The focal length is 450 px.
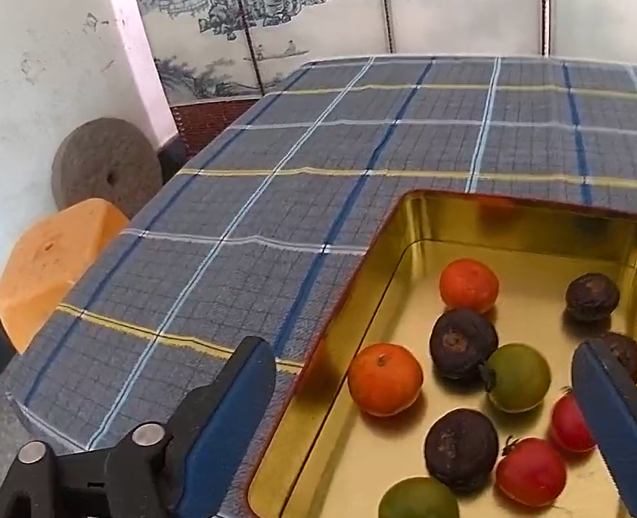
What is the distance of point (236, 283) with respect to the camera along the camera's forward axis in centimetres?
35.3

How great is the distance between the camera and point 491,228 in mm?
295

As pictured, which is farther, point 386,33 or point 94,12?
point 94,12

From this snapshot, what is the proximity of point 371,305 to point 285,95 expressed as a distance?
17.73 inches

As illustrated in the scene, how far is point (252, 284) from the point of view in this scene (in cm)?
34.8

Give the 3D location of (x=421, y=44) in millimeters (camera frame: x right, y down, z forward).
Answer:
(264, -590, 1108)

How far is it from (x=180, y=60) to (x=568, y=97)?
58.66 inches

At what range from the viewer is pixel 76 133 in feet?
4.576

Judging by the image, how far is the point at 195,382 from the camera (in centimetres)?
28.9

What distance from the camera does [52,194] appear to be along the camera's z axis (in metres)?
1.427

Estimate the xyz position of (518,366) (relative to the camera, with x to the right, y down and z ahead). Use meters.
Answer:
(0.099, 0.057, 0.206)

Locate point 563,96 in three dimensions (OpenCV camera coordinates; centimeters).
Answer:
(29.7, -20.2, 46.7)

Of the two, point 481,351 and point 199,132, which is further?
point 199,132

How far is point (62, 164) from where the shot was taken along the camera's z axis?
4.447 feet

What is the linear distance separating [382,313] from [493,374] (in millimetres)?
98

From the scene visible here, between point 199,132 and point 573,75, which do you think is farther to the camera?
point 199,132

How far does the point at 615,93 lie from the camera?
1.475 ft

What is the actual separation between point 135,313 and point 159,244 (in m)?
0.088

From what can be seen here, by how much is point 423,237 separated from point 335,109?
0.298m

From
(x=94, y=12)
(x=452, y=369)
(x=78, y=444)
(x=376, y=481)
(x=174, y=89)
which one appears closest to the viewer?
(x=376, y=481)

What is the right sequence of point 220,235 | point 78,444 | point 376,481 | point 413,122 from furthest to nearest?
point 413,122 > point 220,235 > point 78,444 > point 376,481

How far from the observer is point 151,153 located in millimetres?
1670

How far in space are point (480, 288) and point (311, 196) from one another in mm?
209
